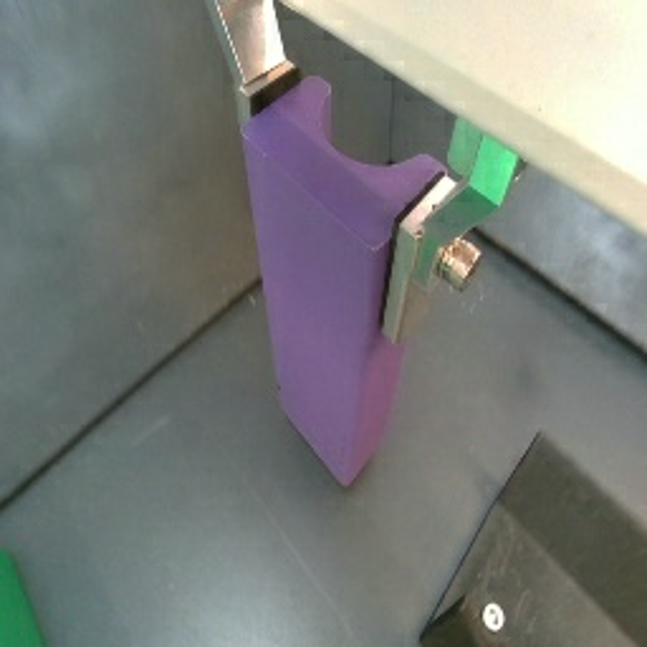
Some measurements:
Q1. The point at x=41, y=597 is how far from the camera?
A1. 21.9 cm

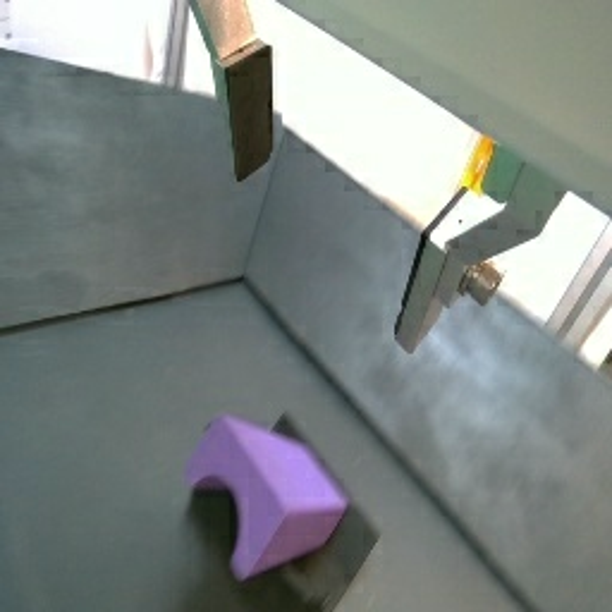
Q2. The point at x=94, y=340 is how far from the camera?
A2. 39.0 cm

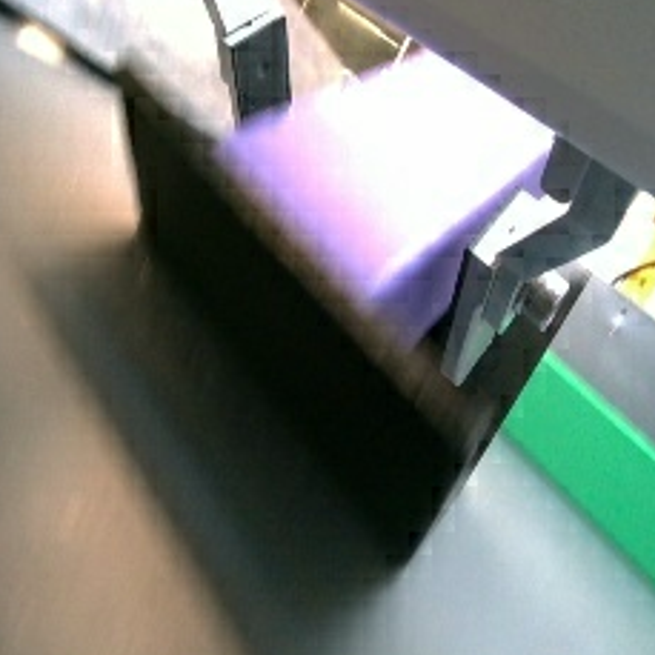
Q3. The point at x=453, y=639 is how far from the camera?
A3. 10.5 cm

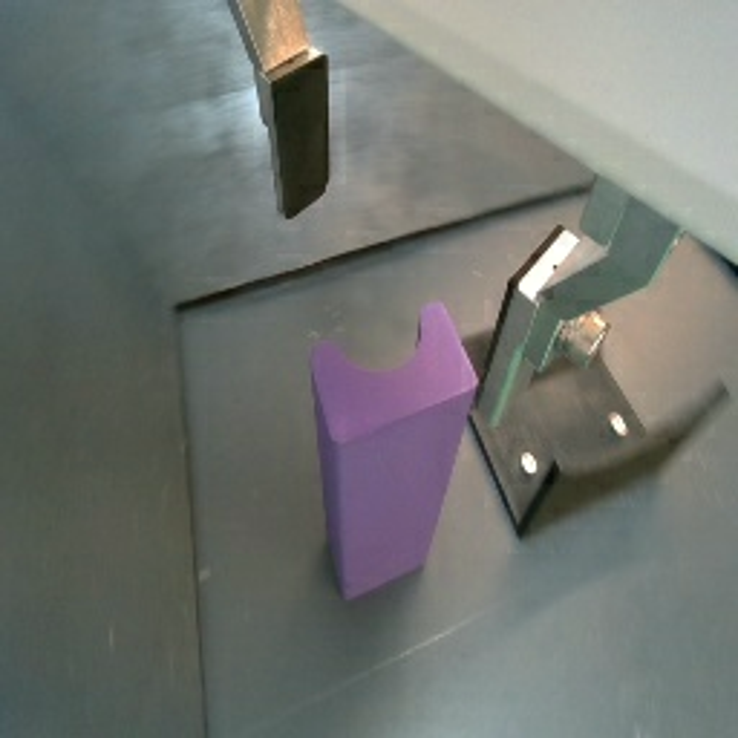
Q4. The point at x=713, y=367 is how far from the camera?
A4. 36.6 cm

